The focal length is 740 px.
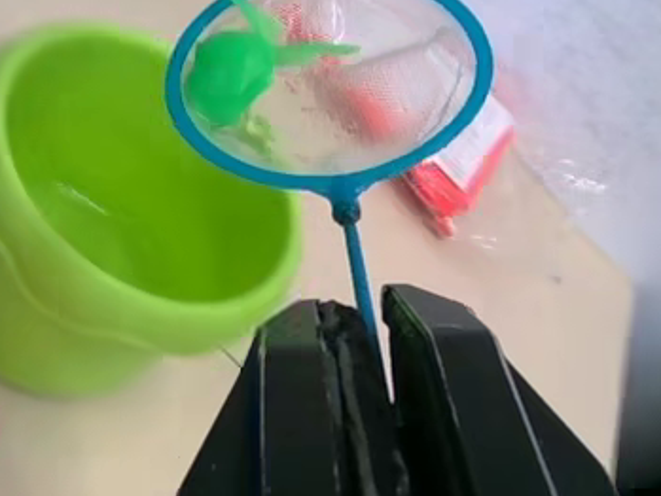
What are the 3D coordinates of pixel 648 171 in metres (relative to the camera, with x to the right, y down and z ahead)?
(0.265, -0.063, 0.633)

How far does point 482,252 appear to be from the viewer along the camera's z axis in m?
0.517

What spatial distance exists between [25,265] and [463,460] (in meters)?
0.180

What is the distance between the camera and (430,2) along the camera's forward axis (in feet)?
0.606

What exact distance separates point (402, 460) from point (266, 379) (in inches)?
0.58

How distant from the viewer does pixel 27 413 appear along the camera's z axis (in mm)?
261

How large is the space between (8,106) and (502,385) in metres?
0.211

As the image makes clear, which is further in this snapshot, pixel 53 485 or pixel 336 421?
pixel 53 485

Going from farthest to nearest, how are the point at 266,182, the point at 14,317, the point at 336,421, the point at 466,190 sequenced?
the point at 466,190 → the point at 14,317 → the point at 266,182 → the point at 336,421

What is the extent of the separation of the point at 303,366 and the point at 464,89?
116 millimetres

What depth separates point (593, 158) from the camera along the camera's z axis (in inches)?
25.01

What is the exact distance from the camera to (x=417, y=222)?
1.585ft

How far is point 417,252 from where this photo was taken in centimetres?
46.7

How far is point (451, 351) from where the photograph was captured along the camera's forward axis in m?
0.072

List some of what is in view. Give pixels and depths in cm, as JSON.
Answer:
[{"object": "green toy fish", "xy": [230, 74], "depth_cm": 17.7}]

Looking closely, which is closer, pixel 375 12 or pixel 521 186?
pixel 375 12

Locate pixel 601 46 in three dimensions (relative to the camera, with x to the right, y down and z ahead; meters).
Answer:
(0.207, -0.154, 0.585)

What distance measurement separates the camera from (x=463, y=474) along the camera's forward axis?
6.0 centimetres
